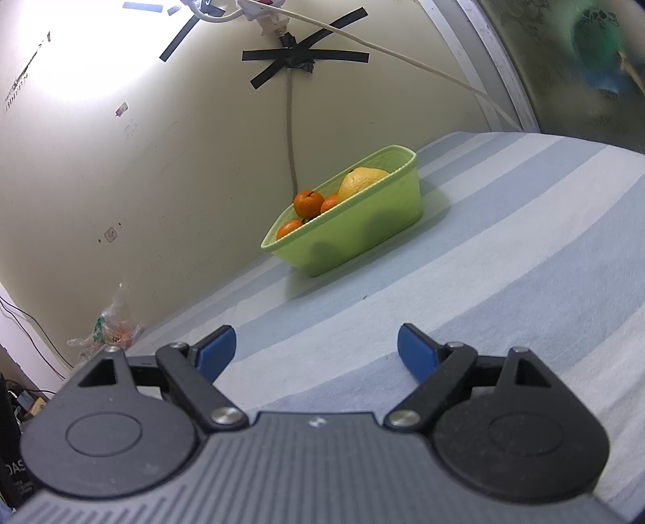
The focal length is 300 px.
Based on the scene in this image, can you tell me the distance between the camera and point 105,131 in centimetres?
44.3

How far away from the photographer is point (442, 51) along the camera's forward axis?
0.410 m

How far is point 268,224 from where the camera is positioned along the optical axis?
0.538 metres

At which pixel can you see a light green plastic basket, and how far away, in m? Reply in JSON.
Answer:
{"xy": [363, 234], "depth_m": 0.267}

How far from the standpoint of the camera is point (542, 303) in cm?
11.3

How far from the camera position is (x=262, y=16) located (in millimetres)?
348

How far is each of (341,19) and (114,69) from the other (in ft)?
1.441

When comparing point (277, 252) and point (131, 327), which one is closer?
point (277, 252)

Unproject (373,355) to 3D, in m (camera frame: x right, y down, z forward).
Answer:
(0.032, 0.055, 0.163)

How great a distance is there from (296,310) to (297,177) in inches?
12.10

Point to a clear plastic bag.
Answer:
[109, 331]

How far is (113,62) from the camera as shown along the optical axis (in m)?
0.386

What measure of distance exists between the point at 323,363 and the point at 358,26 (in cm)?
51.5

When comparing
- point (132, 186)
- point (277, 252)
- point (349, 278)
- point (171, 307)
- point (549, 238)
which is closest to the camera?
point (549, 238)

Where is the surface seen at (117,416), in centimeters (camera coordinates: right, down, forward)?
(-4.3, 3.4, 4.7)

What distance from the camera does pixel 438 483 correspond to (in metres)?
0.036

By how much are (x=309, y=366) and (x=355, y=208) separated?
133mm

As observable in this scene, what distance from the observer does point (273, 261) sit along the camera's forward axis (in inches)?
17.62

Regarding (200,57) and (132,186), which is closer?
(200,57)
